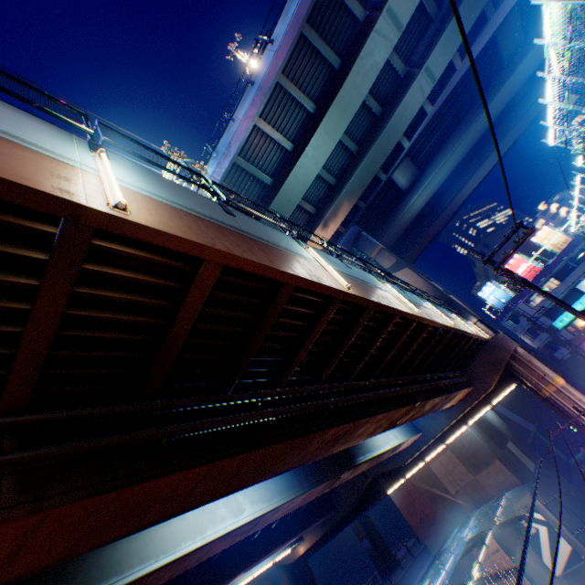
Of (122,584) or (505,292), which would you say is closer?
(122,584)

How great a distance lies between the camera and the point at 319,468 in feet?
46.6

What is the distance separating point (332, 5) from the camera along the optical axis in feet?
55.2

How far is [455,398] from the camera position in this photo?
21.1m

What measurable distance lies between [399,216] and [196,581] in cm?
3448

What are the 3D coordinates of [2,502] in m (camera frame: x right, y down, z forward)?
(-3.46, 2.50, 3.49)

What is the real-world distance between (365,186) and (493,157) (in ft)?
69.4

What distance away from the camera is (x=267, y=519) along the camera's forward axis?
12172mm

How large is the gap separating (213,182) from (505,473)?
35578mm

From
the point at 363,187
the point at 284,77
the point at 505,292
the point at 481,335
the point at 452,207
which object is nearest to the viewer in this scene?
the point at 284,77

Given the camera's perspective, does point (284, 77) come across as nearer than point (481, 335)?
Yes

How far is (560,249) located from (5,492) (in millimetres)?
61452

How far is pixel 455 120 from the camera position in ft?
97.2

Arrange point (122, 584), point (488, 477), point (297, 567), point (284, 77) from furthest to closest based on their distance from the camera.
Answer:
point (297, 567)
point (488, 477)
point (284, 77)
point (122, 584)

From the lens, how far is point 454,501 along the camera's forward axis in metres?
29.6

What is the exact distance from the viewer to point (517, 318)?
47031mm

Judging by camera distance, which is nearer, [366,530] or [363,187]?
[363,187]

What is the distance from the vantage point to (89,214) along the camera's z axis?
127 inches

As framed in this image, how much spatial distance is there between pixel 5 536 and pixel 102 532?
1.72 m

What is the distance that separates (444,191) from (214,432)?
3970cm

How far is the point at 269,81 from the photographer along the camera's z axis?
17719 millimetres

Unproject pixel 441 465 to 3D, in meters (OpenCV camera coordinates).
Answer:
(15.74, 18.25, 30.81)

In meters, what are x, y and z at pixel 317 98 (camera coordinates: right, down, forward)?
(1.68, -13.01, 19.59)
